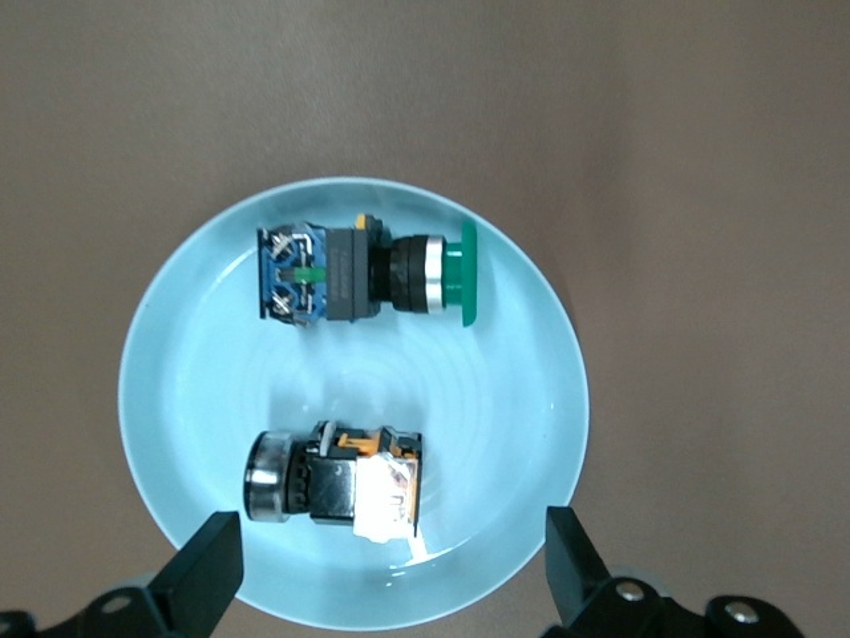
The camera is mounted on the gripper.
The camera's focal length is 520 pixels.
how far to the light blue plate at (492,391) from gripper tips in each direction
=> Right by 3.6 cm, up by 3.0 cm, forward by 5.3 cm.
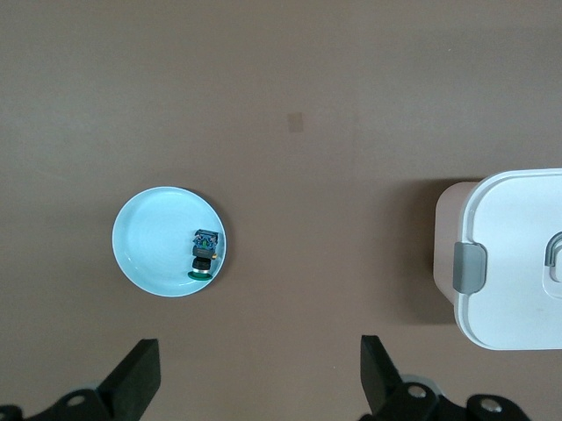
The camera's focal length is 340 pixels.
how far to the light blue plate at (156,224) from gripper tips in each direction
=> Left by 20.1 cm, up by 1.1 cm, forward by 40.1 cm.
